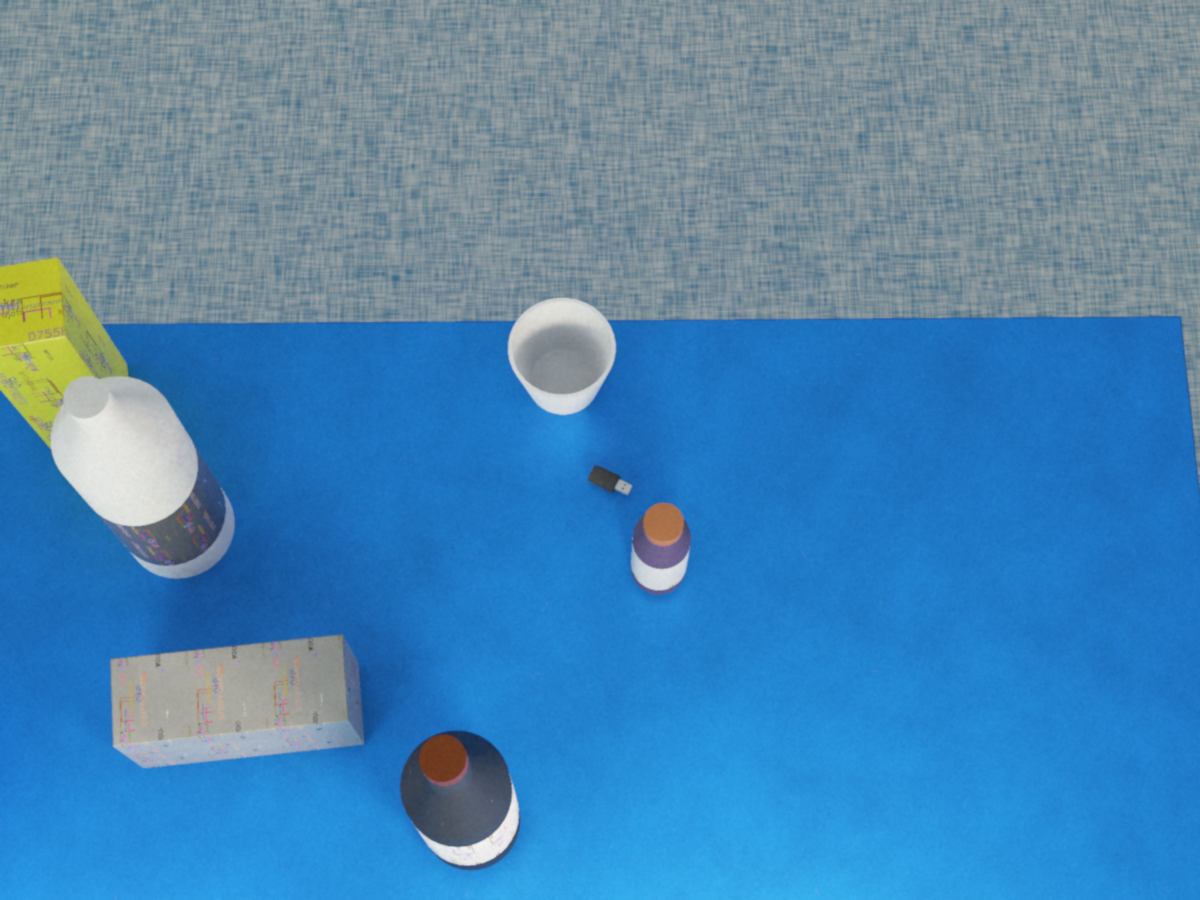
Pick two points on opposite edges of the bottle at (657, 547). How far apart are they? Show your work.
True size ≈ 4.3 cm
Edge pixels: (632, 545), (688, 551)
Size in the image = √((688 − 632)² + (551 − 545)²) = 56 px
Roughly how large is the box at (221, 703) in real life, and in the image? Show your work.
True size ≈ 18.4 cm
Edge pixels: (112, 715), (359, 688)
Size in the image = √((359 − 112)² + (715 − 688)²) = 248 px
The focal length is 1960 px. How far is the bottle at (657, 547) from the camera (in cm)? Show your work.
Distance from the camera = focal length × true size / size in the image = 1960 × 4.3 / 56 = 150.5 cm
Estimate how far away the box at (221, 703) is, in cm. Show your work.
Distance from the camera = focal length × true size / size in the image = 1960 × 18.4 / 248 = 145.4 cm
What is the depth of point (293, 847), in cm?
151.3
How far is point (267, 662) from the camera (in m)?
1.453
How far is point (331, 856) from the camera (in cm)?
151.1
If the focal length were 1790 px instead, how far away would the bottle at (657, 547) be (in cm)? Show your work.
Distance from the camera = focal length × true size / size in the image = 1790 × 4.3 / 56 = 137.4 cm
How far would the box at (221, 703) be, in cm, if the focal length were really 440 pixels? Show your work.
Distance from the camera = focal length × true size / size in the image = 440 × 18.4 / 248 = 32.6 cm
